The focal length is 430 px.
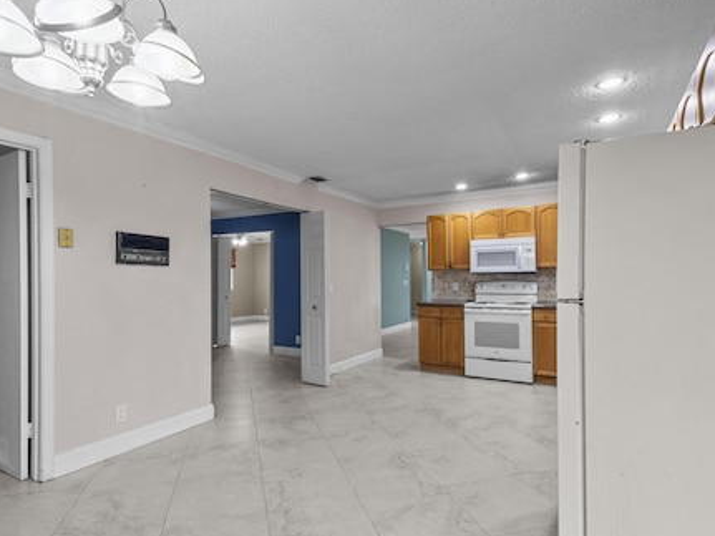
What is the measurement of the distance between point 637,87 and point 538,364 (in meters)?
3.17

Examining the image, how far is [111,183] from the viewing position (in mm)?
3103

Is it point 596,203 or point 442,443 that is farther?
point 442,443

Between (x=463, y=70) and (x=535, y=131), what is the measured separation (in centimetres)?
141

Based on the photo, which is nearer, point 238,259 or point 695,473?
point 695,473

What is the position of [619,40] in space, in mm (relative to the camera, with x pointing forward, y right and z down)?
(2376, 1367, -1181)

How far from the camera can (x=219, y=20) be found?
209 centimetres

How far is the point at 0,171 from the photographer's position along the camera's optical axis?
281 centimetres

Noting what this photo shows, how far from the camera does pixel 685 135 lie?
5.00ft

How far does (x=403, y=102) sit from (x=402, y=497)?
8.45 feet

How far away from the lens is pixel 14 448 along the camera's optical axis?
105 inches

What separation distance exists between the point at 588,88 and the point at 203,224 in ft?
10.2

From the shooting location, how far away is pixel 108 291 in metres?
3.04

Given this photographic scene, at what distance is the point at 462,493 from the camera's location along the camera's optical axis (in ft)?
8.23

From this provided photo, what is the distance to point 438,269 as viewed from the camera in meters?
6.28

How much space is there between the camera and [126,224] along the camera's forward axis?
317 centimetres

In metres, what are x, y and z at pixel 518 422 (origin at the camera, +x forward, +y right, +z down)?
(3.76, 1.40, 1.36)

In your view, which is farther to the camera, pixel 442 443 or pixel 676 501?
pixel 442 443

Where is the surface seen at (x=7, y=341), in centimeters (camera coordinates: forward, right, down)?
(274, -230, 48)

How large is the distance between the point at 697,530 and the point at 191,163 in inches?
153

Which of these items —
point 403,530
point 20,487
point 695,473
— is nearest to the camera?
point 695,473

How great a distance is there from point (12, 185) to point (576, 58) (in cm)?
350

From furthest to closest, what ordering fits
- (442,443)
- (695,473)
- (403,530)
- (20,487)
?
(442,443) > (20,487) > (403,530) > (695,473)
